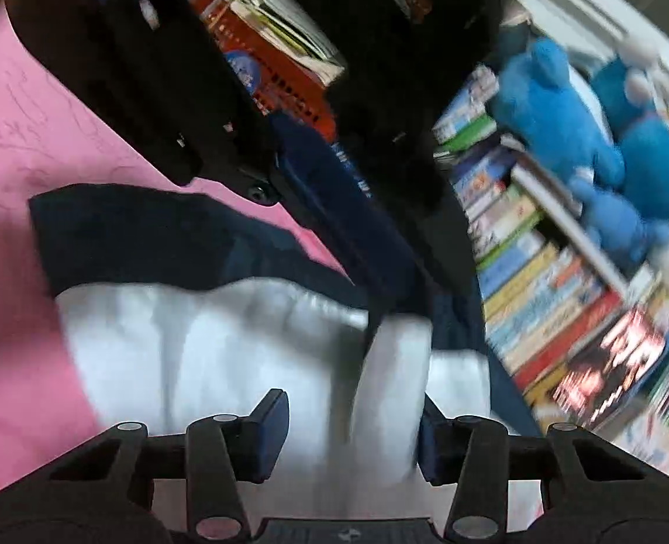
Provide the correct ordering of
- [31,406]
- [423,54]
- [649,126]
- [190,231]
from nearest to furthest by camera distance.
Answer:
[423,54] → [31,406] → [190,231] → [649,126]

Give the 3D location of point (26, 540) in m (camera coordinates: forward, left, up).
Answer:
(0.041, 0.045, -0.038)

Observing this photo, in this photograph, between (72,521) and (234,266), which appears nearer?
(72,521)

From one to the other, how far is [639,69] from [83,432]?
2.066ft

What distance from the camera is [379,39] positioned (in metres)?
0.074

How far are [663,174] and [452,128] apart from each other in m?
0.271

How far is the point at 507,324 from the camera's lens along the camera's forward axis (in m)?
0.491

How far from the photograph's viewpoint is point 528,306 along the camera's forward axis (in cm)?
48.2

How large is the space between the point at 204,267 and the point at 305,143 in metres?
0.108

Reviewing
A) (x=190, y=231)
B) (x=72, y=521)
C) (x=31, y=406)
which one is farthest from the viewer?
(x=190, y=231)

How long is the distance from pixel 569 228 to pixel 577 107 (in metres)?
0.148

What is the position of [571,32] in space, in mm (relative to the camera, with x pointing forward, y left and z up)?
(586, -403, 422)

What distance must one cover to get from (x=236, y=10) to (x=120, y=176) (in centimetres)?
47.2

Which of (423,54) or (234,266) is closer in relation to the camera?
(423,54)

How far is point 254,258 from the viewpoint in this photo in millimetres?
248

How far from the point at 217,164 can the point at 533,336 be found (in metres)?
0.457

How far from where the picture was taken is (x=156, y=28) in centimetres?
9.1

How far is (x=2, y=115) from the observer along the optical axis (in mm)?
187

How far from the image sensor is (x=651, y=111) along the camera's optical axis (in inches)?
15.73

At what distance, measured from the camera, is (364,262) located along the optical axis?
0.418 feet

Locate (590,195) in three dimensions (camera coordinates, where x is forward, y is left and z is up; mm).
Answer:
(456, -310, 97)

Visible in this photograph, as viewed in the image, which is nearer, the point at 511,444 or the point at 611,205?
the point at 511,444

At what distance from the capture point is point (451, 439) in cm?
9.3
